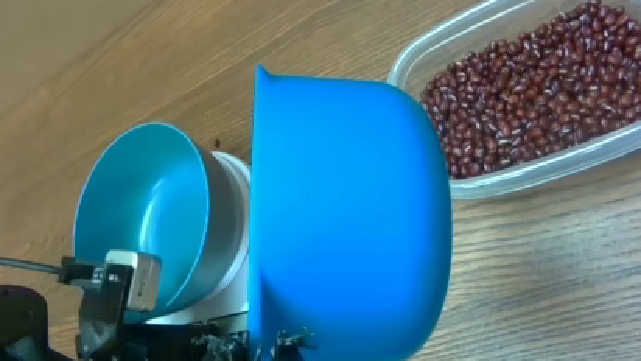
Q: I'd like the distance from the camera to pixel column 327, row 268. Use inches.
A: 3.6 in
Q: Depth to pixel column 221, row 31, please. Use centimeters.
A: 55.1 cm
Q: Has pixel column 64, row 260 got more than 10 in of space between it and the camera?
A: Yes
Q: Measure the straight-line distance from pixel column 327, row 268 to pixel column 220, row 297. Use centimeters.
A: 36.4 cm
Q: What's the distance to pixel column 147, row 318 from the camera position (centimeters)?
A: 38.5 cm
